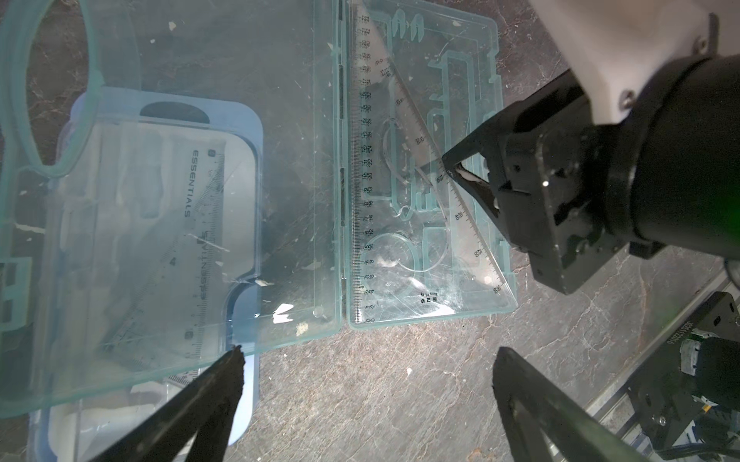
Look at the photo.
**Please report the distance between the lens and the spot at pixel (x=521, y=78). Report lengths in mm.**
261

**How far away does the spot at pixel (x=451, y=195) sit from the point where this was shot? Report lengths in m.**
0.226

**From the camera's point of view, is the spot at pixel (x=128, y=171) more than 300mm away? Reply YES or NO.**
NO

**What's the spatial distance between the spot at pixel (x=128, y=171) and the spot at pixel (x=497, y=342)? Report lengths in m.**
0.289

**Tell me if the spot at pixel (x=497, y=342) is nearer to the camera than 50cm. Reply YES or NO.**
YES

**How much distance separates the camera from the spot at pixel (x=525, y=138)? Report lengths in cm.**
8.4

